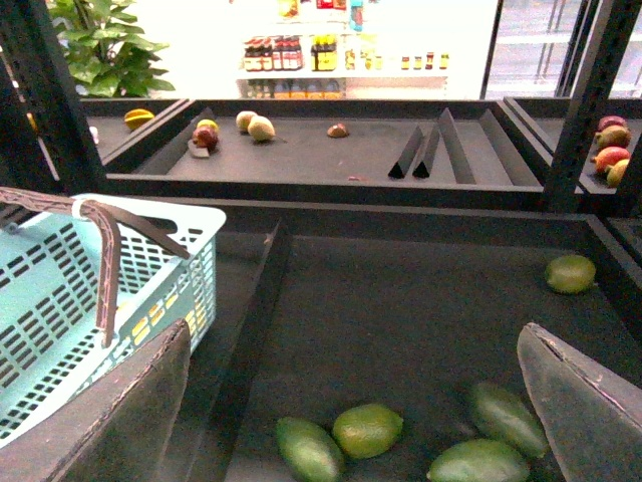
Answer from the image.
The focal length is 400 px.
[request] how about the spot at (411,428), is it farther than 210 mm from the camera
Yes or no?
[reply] yes
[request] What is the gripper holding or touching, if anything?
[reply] Nothing.
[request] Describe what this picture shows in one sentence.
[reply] A dark, divided produce display holds a few green vegetables or fruits, with a light green basket with a brown handle on the left and shelves of bottles and jars in the background.
